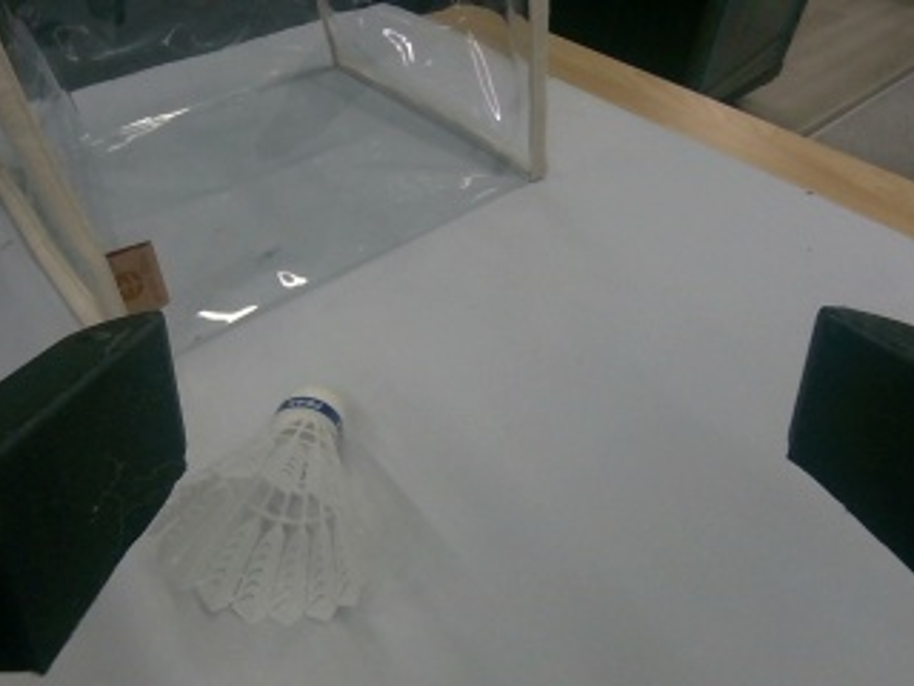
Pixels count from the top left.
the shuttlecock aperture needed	6.3 centimetres
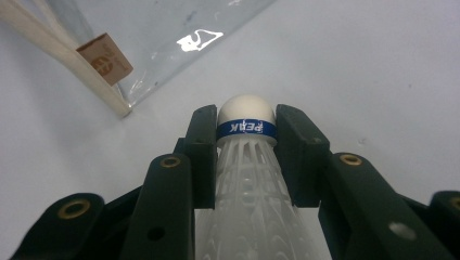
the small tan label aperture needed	1.7 centimetres
